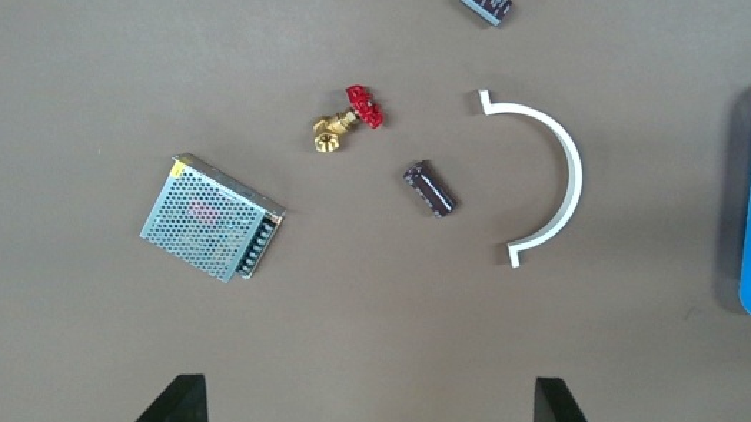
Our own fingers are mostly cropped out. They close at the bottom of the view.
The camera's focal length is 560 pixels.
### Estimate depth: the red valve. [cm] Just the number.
56.4

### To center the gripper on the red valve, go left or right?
left

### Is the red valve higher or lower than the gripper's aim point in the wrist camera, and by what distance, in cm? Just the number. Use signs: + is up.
11.6

